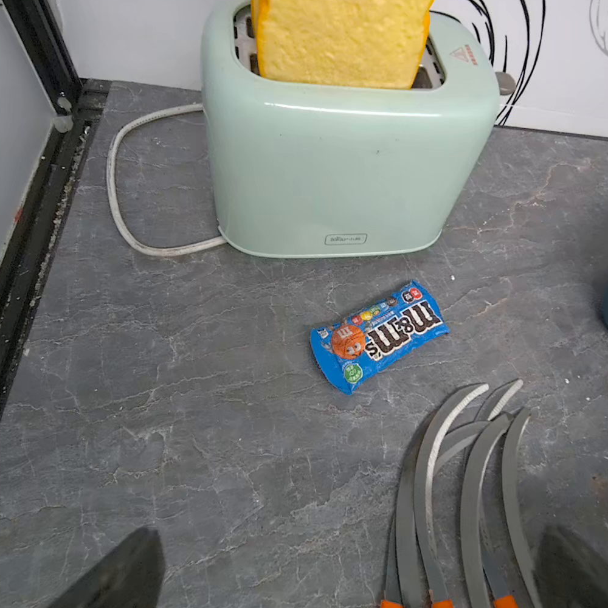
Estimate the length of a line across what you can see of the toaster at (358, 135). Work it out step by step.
True size ~ 20.8 cm
Endpoints: (206, 126), (485, 143)
Size in the image = sqrt((485 - 206)**2 + (143 - 126)**2) = 280 px
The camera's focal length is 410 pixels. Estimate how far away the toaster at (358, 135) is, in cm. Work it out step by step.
Distance = focal length * true size / size in the image = 410 * 20.8 / 280 = 30.5 cm
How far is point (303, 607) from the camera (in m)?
0.274
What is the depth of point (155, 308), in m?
0.353
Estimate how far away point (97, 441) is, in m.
0.299
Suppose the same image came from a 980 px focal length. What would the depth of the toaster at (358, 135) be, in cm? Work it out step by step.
Distance = focal length * true size / size in the image = 980 * 20.8 / 280 = 72.8 cm
